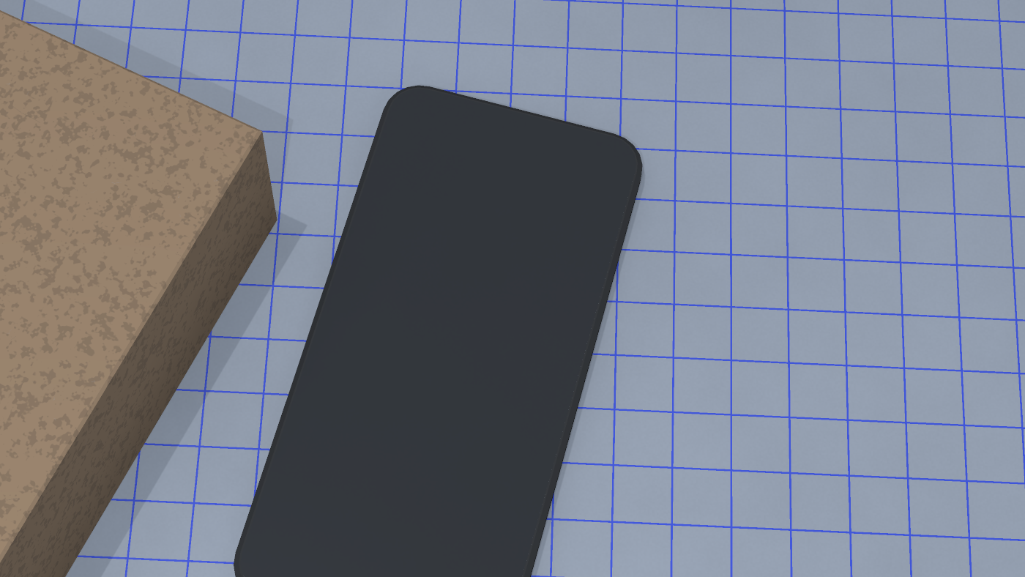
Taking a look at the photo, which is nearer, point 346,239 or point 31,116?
point 31,116

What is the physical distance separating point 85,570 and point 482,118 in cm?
17.1

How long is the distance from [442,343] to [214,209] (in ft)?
0.259

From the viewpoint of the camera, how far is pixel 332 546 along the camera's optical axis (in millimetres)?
590

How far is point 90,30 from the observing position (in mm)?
658

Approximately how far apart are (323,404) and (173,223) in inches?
2.74

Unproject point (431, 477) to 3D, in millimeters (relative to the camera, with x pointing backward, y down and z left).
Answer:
(-598, 51, 22)

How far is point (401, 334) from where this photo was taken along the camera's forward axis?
0.614 m

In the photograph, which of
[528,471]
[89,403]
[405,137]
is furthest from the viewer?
[405,137]

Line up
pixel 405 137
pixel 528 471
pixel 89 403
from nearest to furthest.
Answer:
pixel 89 403 < pixel 528 471 < pixel 405 137

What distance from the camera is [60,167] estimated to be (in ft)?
1.892

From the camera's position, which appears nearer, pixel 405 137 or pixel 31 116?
pixel 31 116

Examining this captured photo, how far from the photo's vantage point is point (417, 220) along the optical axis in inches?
24.72

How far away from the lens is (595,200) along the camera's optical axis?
632 millimetres

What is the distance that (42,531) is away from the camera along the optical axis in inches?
21.90

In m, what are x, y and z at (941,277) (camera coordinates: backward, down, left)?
(-0.635, -0.003, -0.124)

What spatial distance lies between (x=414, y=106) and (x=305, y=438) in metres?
0.106

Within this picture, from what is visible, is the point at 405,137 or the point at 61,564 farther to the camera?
the point at 405,137

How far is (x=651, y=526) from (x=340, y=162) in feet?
0.461

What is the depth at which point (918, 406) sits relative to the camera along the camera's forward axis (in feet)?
2.031

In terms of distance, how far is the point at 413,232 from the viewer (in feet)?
2.055

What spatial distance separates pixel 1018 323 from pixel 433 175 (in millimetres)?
173

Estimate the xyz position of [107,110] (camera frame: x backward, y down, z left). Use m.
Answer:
(-0.583, -0.047, 0.107)
